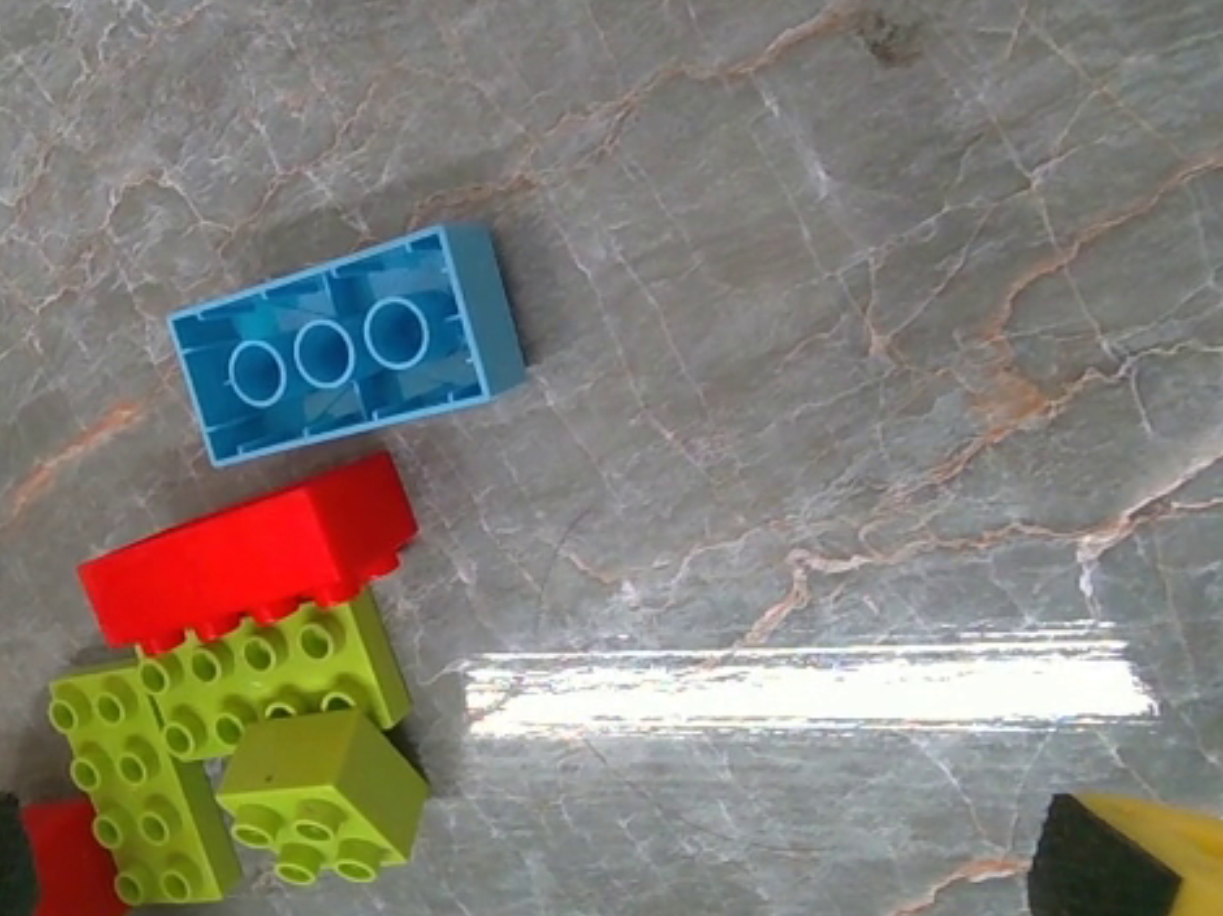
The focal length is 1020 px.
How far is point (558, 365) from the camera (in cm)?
19.7
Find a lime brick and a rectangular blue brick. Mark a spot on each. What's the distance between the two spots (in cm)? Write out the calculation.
Lime brick: pixel (321, 792), depth ~ 20.4 cm
Rectangular blue brick: pixel (391, 334), depth ~ 18.8 cm
Offset in the image plane ~ 9.2 cm
Depth offset = 20.4 - 18.8 = 1.6 cm
Distance = sqrt(offset in the image plane**2 + depth offset**2) = sqrt(9.2**2 + 1.6**2) = 9.3 cm
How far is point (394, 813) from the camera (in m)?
0.218
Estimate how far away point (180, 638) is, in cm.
21.6
